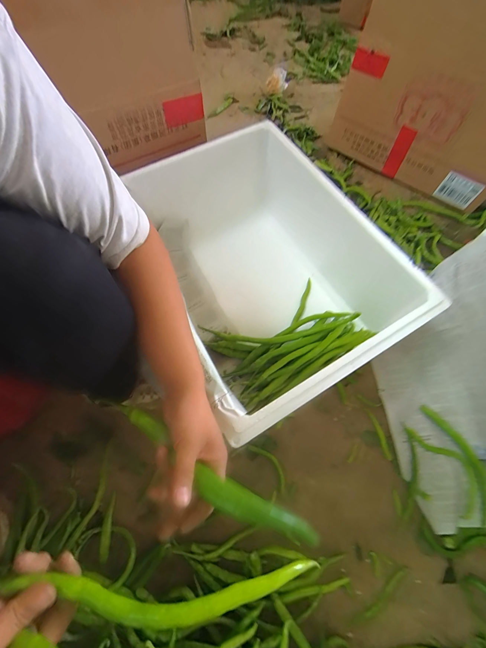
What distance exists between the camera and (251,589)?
0.231 m

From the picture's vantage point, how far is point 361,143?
938 mm

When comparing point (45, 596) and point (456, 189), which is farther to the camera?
point (456, 189)

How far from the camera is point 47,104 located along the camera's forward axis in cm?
21.1

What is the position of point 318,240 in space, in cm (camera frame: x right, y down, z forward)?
(18.8, -20.7, 67.2)

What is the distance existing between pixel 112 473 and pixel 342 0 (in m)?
2.431

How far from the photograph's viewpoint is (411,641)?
1.533 ft

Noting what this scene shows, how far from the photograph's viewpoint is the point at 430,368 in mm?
634

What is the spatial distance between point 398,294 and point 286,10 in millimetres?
2052

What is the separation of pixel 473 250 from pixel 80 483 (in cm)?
92.0

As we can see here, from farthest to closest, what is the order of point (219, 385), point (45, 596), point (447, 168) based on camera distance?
point (447, 168) → point (219, 385) → point (45, 596)

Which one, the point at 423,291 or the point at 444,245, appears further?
the point at 444,245

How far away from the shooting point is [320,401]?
2.037 feet

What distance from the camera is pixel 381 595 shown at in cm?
49.2

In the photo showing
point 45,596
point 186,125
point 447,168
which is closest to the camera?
point 45,596

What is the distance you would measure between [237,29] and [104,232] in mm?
1800

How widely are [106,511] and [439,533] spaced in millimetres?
640

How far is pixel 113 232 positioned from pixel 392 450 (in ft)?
2.192

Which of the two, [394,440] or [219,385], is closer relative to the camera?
[219,385]

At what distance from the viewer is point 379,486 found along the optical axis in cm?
56.6

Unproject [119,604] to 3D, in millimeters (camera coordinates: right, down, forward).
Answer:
(-102, 231, 224)

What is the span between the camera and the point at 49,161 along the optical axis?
22.0 centimetres

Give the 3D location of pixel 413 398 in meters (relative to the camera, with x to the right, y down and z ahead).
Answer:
(0.400, 0.174, 0.637)
